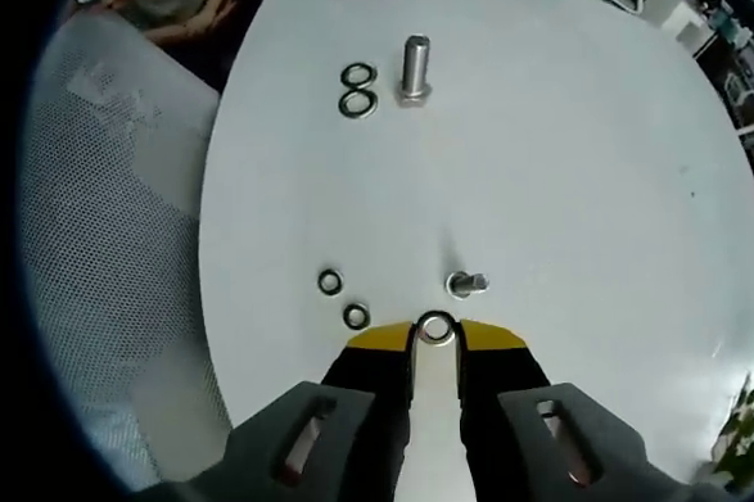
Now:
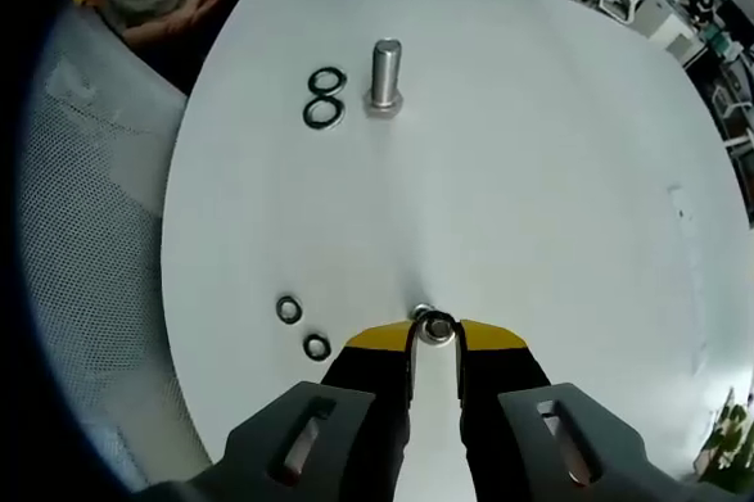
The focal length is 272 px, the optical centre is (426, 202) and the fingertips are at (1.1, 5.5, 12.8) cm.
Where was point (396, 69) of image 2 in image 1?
[425, 63]
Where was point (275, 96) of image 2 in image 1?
[307, 90]
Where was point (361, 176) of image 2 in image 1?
[396, 160]
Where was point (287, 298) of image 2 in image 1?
[328, 271]
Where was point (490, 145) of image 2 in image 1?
[513, 131]
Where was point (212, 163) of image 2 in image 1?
[250, 152]
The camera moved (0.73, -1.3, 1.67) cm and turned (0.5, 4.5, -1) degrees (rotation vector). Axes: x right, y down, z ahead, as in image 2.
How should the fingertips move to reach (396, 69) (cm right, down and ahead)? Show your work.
Match in image 1: (425, 63)
Lens distortion: too large to triangulate
Depth ≈ 16.9 cm
Right of the camera ≈ -2.1 cm
Down from the camera ≈ -9.0 cm
Offset = (right, down, depth) − fingertips = (-2.1, -9.0, 16.9) − (1.1, 5.5, 12.8) = (-3.2, -14.5, 4.1) cm
Would closing now pinch that exact spot? no
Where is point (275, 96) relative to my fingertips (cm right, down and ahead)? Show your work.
Match in image 1: (307, 90)
Lens distortion: too large to triangulate
Depth ≈ 20.1 cm
Right of the camera ≈ -13.4 cm
Down from the camera ≈ -9.4 cm
Offset = (right, down, depth) − fingertips = (-13.4, -9.4, 20.1) − (1.1, 5.5, 12.8) = (-14.5, -14.9, 7.3) cm
Would closing now pinch that exact spot? no
